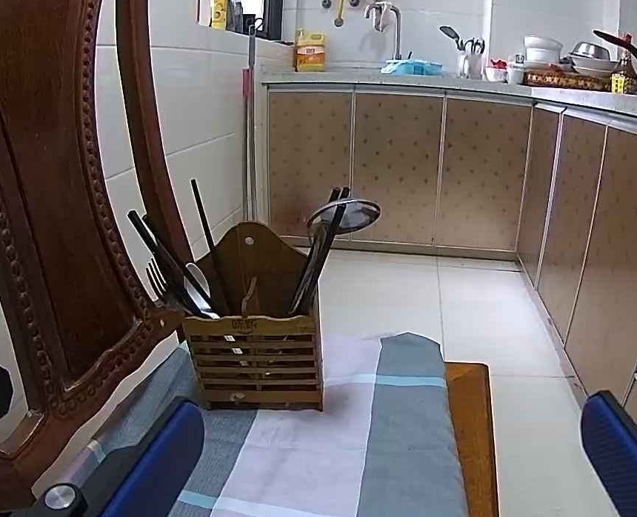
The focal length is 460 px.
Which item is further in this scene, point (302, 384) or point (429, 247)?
point (429, 247)

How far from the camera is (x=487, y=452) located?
0.421m

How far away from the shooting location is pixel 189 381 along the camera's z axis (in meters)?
0.559

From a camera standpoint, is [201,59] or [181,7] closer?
[181,7]

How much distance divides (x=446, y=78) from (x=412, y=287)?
87.6 cm

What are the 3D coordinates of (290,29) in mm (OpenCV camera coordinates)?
(-190, -1237, 2276)

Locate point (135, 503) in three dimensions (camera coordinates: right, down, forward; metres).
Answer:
(-0.040, 0.049, 0.079)

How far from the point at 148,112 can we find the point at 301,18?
6.695 feet

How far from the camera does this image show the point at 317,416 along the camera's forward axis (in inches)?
19.45

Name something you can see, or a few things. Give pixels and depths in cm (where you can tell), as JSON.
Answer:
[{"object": "metal ladle", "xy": [344, 215], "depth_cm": 40.1}, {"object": "fork", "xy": [155, 278]}, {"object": "tiled floor aisle", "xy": [475, 307], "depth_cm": 159.5}]

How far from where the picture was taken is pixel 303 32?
2.262 meters

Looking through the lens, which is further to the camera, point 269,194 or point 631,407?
point 269,194

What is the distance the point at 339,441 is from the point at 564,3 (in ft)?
6.904

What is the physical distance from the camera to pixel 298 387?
496 millimetres

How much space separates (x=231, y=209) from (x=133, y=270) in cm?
119.2

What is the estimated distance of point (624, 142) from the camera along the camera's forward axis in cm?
86.2

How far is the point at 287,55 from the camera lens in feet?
7.216

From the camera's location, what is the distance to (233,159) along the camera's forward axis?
1648 millimetres
